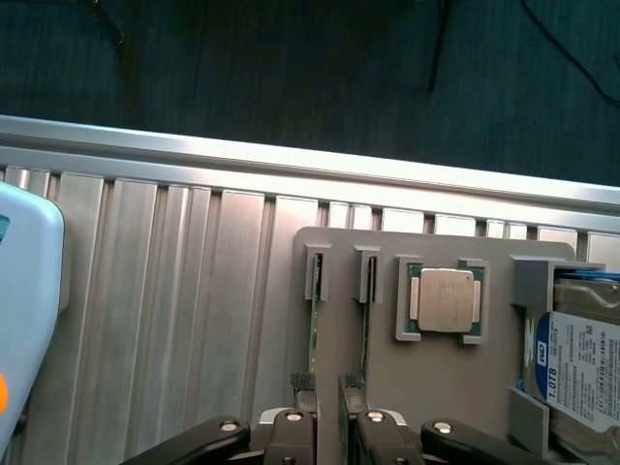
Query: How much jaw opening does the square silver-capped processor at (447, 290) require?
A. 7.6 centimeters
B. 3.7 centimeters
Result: B
